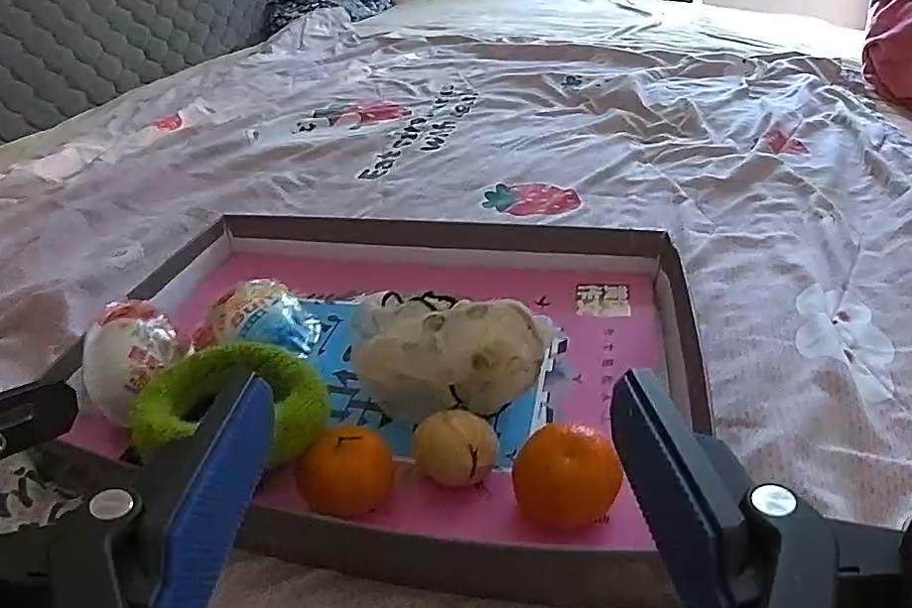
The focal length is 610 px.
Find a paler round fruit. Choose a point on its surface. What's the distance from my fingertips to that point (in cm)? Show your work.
Where the fingertips would meet: at (451, 389), depth ≈ 12.9 cm
Paler round fruit: at (456, 447), depth ≈ 21.5 cm
Forward = object depth - fingertip depth = 21.5 - 12.9 = 8.6 cm
Right of the fingertips ≈ 0.2 cm
Down from the fingertips ≈ 4.7 cm
Distance = sqrt(forward^2 + right^2 + down^2) = sqrt(8.6^2 + 0.2^2 + 4.7^2) = 9.8 cm
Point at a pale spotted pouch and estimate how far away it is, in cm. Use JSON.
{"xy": [449, 351], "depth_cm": 23.6}
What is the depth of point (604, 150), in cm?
55.3
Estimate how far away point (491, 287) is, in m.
0.36
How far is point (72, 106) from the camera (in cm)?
83.2
